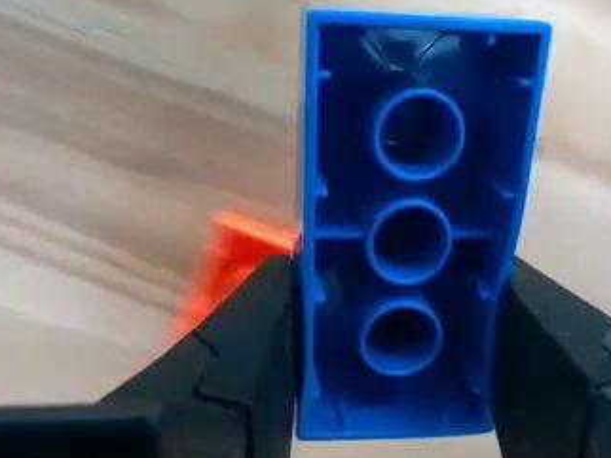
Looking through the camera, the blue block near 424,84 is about 8.7 cm away.
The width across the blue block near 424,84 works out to 3.0 cm.
